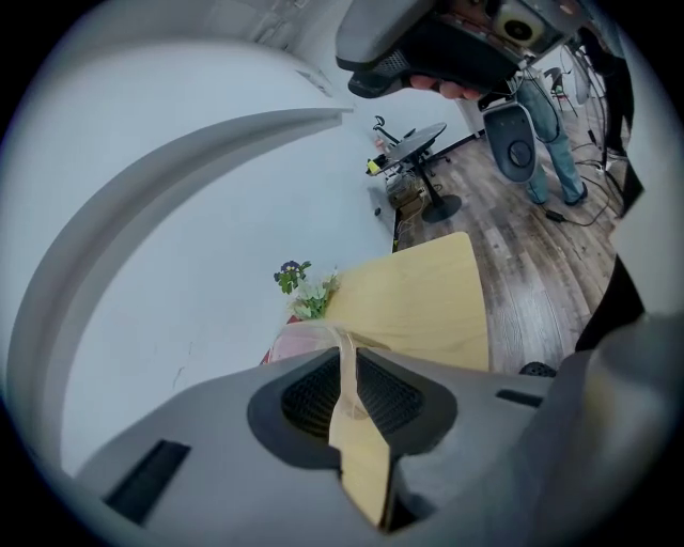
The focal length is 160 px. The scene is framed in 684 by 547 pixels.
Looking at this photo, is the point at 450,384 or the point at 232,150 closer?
the point at 450,384

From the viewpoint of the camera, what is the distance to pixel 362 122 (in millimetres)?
2132

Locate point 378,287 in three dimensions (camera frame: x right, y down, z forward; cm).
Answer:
(8.2, 3.9, 36.5)

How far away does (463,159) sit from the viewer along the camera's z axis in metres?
1.667

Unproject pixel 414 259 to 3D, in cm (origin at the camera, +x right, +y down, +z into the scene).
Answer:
(15.7, -2.7, 34.0)

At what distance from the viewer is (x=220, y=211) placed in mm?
525

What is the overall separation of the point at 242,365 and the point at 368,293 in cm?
48.7

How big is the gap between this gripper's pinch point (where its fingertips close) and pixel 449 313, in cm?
18.5

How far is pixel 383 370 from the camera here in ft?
0.260

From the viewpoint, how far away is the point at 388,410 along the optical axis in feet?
0.233

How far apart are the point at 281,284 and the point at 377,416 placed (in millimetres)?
487

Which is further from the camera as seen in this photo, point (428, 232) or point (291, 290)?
point (428, 232)

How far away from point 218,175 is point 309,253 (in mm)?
559

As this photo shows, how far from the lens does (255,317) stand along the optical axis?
0.531 metres

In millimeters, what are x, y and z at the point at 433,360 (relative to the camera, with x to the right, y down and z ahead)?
(124, 124, 189)

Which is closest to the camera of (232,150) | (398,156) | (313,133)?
(232,150)

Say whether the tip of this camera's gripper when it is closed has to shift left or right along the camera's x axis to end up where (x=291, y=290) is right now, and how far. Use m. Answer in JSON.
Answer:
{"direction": "left", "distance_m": 0.178}

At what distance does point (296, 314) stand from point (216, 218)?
1.578 ft

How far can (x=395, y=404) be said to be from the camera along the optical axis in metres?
0.066

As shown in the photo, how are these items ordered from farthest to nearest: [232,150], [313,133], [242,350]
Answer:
[313,133] → [232,150] → [242,350]

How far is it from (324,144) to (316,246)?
1051 mm

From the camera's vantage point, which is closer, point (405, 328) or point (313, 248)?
point (405, 328)

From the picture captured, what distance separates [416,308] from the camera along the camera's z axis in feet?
0.865

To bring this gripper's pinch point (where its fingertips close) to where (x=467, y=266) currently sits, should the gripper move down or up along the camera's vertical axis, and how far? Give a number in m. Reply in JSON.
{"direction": "up", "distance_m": 0.061}

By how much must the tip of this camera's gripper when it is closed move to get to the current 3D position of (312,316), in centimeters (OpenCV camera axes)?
(-9.4, 7.6, 33.1)

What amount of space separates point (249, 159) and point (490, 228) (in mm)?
1619

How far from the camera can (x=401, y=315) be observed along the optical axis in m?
0.276
